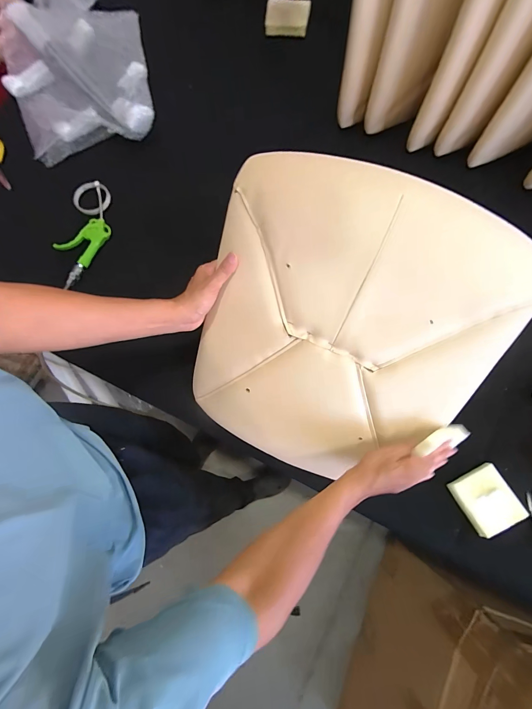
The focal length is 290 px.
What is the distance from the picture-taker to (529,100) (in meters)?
0.602

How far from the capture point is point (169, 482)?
0.607m

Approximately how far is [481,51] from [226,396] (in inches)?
32.02

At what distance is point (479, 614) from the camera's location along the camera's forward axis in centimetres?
61.3

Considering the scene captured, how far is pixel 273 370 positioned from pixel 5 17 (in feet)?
3.749

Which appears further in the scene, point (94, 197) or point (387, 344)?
point (94, 197)

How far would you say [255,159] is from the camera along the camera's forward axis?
1.487ft

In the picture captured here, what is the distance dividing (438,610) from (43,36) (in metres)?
1.861

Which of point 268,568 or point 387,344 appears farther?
point 387,344

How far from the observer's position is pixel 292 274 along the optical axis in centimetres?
43.3

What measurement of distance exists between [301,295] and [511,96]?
0.645 meters

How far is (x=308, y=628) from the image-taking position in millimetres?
1054

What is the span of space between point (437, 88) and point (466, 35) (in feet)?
0.274

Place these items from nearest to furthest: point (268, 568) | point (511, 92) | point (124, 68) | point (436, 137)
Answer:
1. point (268, 568)
2. point (511, 92)
3. point (436, 137)
4. point (124, 68)

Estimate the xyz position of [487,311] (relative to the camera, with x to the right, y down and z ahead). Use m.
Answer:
(0.302, -0.055, 0.379)

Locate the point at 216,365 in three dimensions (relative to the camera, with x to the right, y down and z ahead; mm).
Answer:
(-93, 26, 554)

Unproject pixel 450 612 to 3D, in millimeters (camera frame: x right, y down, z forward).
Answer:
(495, 692, 684)

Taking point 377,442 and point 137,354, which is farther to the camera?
point 137,354

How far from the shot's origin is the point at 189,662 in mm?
203

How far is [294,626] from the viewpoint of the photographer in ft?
3.533

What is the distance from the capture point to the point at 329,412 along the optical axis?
0.495 meters

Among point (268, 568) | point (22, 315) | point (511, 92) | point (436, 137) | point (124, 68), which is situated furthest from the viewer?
point (124, 68)

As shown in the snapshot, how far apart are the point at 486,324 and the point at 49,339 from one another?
1.957 ft
